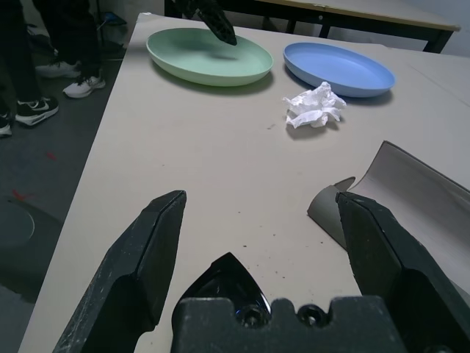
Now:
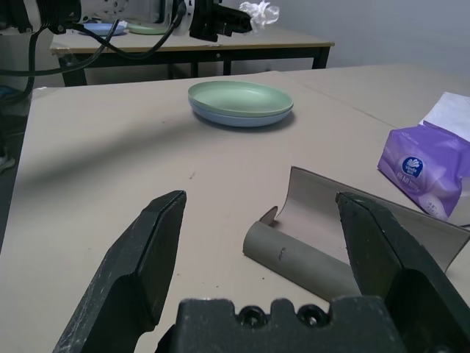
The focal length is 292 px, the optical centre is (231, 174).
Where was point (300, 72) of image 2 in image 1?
[409, 52]
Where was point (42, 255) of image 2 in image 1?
[126, 159]
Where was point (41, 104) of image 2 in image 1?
[144, 29]
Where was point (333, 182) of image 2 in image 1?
[425, 169]
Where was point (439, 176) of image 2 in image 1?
out of view
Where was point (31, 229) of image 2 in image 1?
[121, 136]
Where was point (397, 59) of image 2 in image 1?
out of view
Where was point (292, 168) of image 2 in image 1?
[384, 142]
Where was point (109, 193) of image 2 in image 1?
[191, 122]
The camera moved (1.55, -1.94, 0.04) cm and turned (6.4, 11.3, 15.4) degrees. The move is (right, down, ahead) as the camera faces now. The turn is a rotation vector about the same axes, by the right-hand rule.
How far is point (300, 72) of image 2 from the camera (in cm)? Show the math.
In image 1: (409, 52)
Lens distortion: small
Corrected for the turn = (409, 52) rotated by (-6.4, -11.3, -15.4) degrees = (304, 66)
Shift in y = 66 - 72 = -6 px, too small to triangulate
Estimated depth ≈ 83.9 cm
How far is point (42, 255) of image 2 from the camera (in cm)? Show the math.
In image 1: (126, 159)
Lens distortion: small
Corrected for the turn = (126, 159) rotated by (-6.4, -11.3, -15.4) degrees = (59, 231)
Shift in y = 231 - 255 = -24 px
Pixels from centre = 231 - 174 = 57 px
Depth = (focal length · move down - pixels from centre · move ahead) / shift = (292 · (-1.94) - 57 · 0.04) / (-24) = (-566.48 - 2.28) / (-24) = -568.76 / (-24) = 23.7 cm
